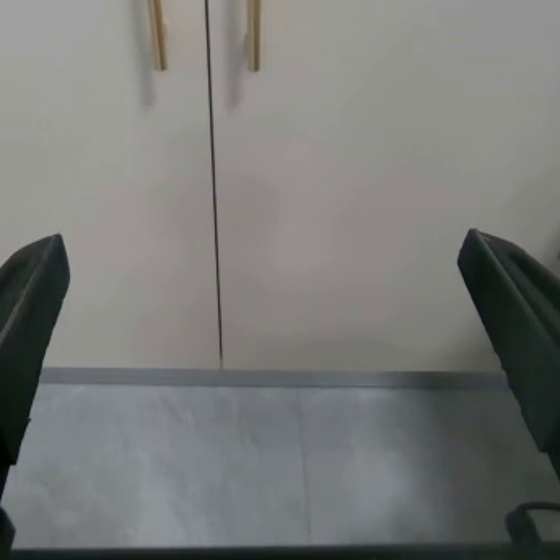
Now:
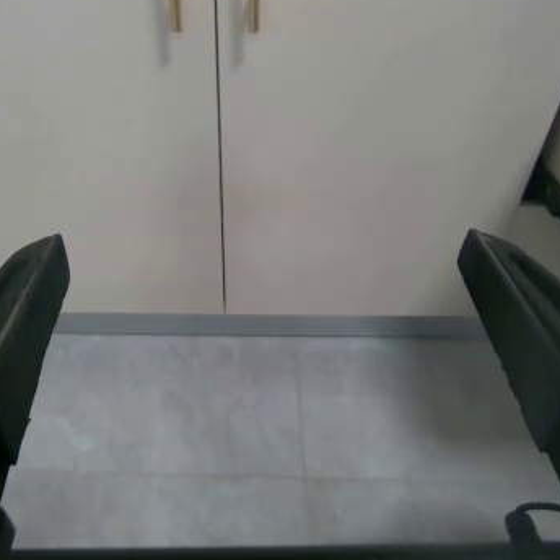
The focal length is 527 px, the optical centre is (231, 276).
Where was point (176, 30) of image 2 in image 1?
[161, 68]
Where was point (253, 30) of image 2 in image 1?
[252, 68]
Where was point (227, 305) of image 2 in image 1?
[224, 360]
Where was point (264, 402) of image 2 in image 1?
[265, 466]
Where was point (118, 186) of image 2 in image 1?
[98, 237]
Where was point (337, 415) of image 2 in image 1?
[347, 482]
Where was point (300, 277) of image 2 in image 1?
[306, 331]
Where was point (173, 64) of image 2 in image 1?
[158, 104]
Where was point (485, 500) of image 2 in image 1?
out of view
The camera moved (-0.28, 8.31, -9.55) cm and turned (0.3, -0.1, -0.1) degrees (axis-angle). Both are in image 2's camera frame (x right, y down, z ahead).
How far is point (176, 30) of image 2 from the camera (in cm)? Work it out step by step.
In image 1: (161, 68)
Lens distortion: small
Without the rotation = (161, 68) rotated by (-0.3, 0.1, 0.1) degrees = (162, 71)
Parallax in y = 71 − 30 = 41 px
Pixels from centre = 71 − 276 = -205 px
Depth = (focal length × move down − pixels from centre × move ahead) / parallax = (527 × 8.31 − (-205) × (-9.55)) / 41 = (4379.37 − 1957.75) / 41 = 2421.62 / 41 = 59.1 cm
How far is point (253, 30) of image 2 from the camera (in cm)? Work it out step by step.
In image 1: (252, 68)
Lens distortion: small
Without the rotation = (252, 68) rotated by (-0.3, 0.1, 0.1) degrees = (253, 71)
Parallax in y = 71 − 30 = 41 px
Pixels from centre = 71 − 276 = -205 px
Depth = (focal length × move down − pixels from centre × move ahead) / parallax = (527 × 8.31 − (-205) × (-9.55)) / 41 = (4379.37 − 1957.75) / 41 = 2421.62 / 41 = 59.1 cm
